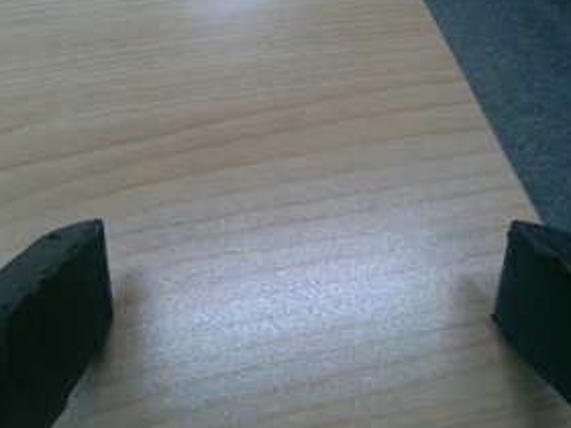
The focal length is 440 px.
Of the two, the surface at (113, 337) and the surface at (62, 115), the farther is the surface at (62, 115).
The depth of the surface at (478, 115) is 13.6cm.
The front-to-back separation from the surface at (225, 125) back to the surface at (366, 15) is 2.4cm.
From the lens, the surface at (125, 212) is about 11.6cm away.
By my estimate, the surface at (284, 64) is 14.2cm from the camera.
Measured point to point, the surface at (284, 64) and the surface at (478, 115) are 6.1cm apart.
